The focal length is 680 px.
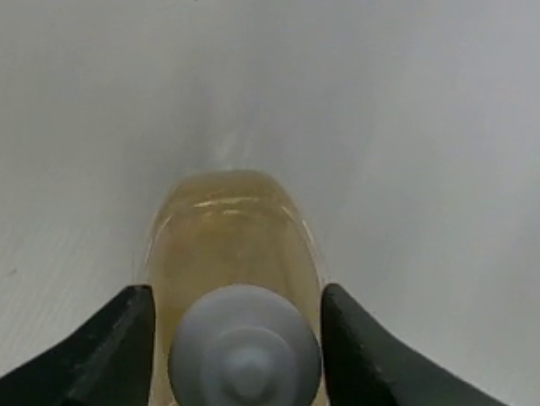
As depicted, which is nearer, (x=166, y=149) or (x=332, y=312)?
(x=332, y=312)

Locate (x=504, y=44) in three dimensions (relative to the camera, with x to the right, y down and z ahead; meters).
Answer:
(0.110, -0.075, 0.331)

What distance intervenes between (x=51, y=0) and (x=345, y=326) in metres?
0.256

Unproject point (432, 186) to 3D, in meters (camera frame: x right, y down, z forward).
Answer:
(0.075, -0.008, 0.321)

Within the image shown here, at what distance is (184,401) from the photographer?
0.127m

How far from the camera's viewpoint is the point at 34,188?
306 mm

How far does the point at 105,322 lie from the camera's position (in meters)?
0.117

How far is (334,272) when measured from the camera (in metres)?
0.314

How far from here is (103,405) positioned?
0.090 meters

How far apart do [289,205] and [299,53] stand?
7.3 centimetres

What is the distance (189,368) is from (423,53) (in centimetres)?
24.1

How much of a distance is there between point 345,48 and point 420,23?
38 mm

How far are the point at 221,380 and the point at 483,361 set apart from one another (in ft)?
0.732

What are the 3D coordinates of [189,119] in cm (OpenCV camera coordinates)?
(-3.8, -3.8, 31.5)

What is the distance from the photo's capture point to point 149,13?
12.51 inches

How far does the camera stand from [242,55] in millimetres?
319

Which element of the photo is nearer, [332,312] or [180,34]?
[332,312]

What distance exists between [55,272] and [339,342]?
218 mm

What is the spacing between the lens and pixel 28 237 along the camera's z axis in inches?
11.96

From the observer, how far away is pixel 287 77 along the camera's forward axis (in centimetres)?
32.0

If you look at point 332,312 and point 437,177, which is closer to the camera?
point 332,312
